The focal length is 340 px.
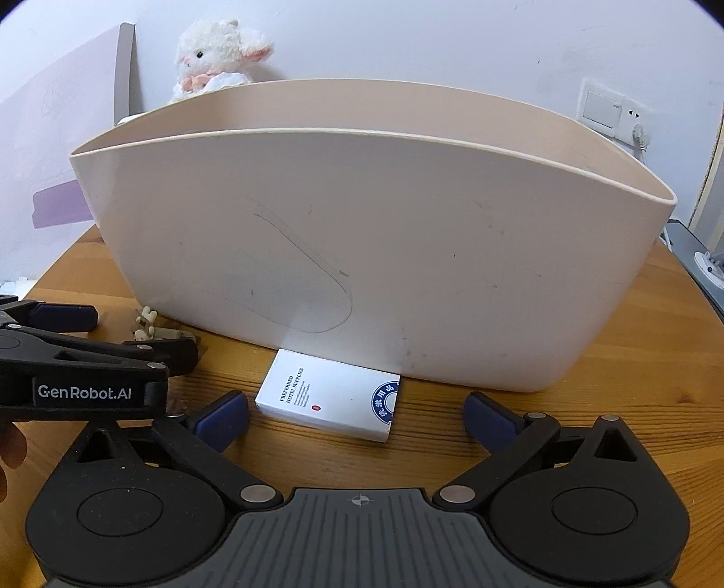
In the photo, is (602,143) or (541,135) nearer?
(602,143)

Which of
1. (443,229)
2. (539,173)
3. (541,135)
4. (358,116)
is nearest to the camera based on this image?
(539,173)

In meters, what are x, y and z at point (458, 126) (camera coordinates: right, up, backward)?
(0.077, 0.152, -0.230)

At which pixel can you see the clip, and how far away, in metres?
[145,324], 0.170 metres

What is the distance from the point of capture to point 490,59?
1.226 ft

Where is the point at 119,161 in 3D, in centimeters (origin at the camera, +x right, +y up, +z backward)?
(-9.3, 6.0, -9.5)

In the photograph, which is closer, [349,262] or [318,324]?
[349,262]

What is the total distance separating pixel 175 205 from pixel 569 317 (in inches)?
5.86

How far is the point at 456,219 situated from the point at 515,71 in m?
0.506

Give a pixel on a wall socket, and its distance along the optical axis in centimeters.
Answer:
[608, 111], 37.6 centimeters

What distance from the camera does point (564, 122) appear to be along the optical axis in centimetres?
18.3

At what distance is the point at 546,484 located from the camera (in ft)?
0.180

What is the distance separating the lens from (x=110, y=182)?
105mm

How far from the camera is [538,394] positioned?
0.157 meters

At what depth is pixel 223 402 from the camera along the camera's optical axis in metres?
0.108

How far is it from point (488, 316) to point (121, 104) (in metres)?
0.655

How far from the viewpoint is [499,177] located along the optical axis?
75mm

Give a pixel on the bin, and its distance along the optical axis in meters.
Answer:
(371, 253), 0.103 meters

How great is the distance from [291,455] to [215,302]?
77 millimetres

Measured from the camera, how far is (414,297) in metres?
0.114
